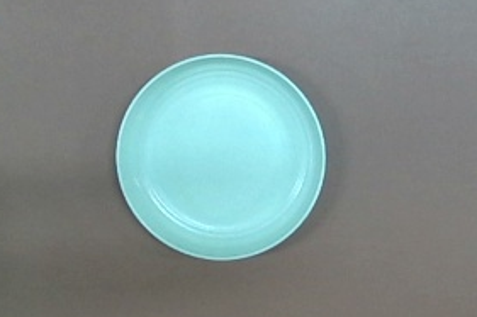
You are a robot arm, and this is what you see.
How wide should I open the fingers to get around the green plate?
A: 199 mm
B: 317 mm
A

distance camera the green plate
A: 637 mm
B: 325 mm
A

